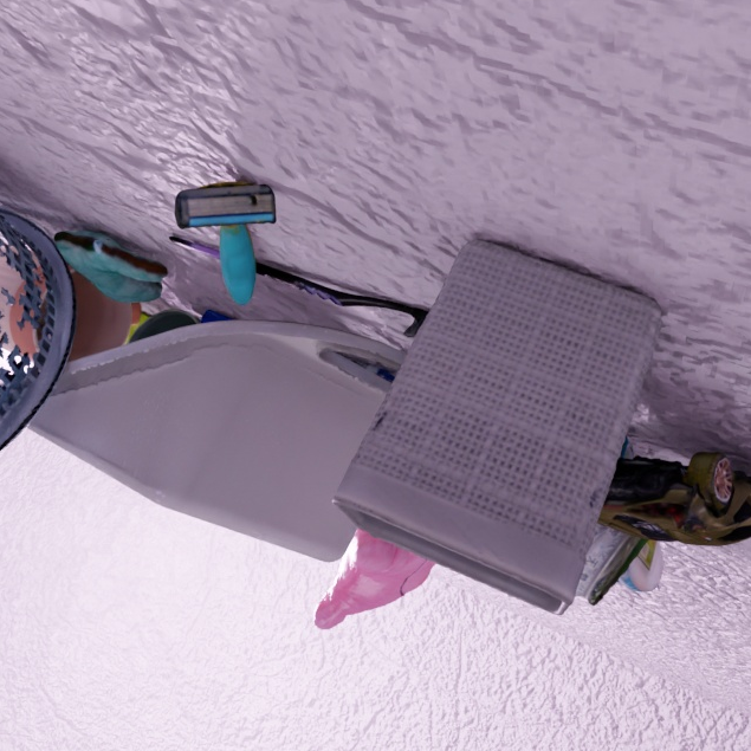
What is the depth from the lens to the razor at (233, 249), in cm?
51.9
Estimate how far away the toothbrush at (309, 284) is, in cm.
56.3
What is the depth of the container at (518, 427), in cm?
41.7
